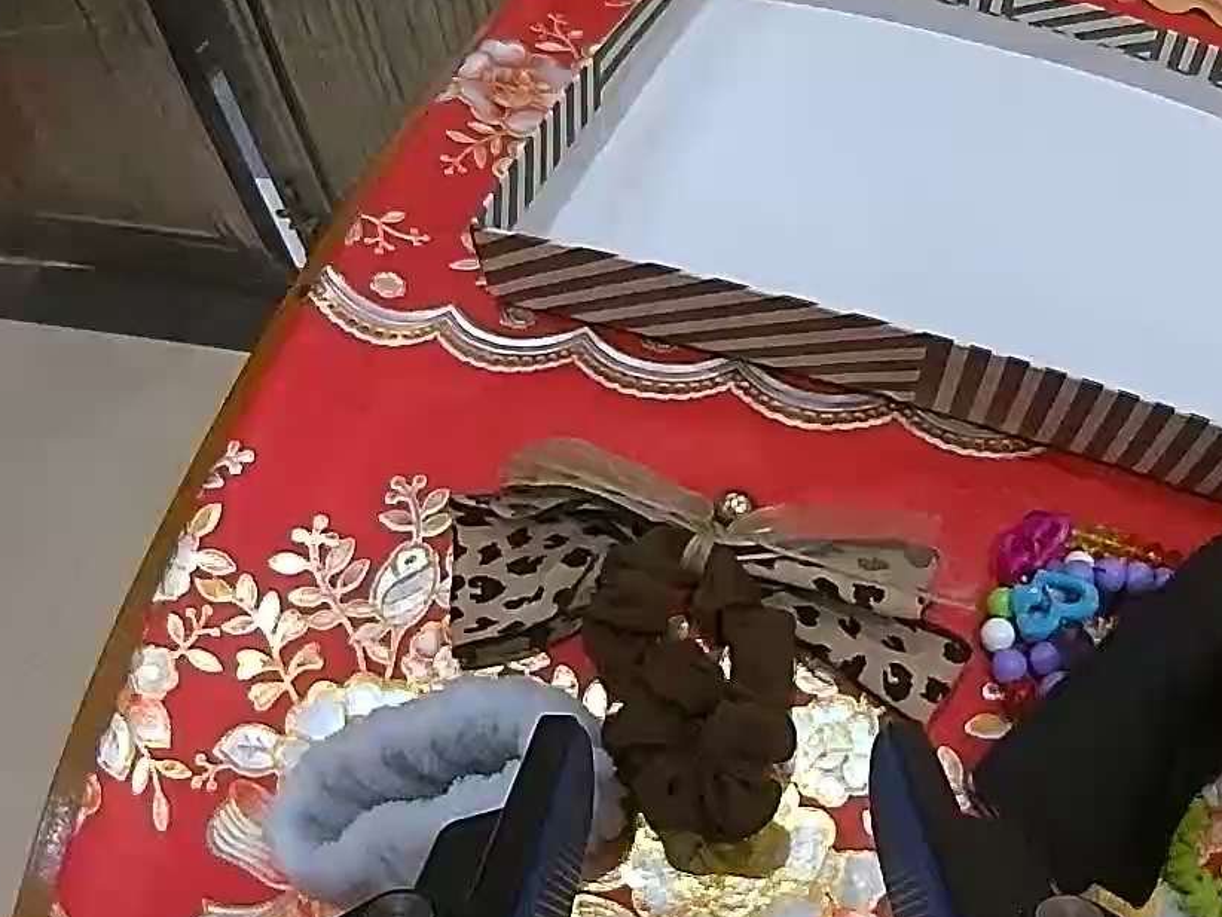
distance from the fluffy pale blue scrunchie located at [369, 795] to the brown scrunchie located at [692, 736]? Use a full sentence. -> In the real scene, the fluffy pale blue scrunchie located at [369, 795] and the brown scrunchie located at [692, 736] are separated by 7.5 centimeters, point to point.
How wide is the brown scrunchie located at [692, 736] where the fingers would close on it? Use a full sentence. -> The real width of the brown scrunchie located at [692, 736] is roughly 4.7 centimeters.
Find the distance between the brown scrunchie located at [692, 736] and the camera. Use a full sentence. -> From the lens, the brown scrunchie located at [692, 736] is about 20.4 centimeters away.
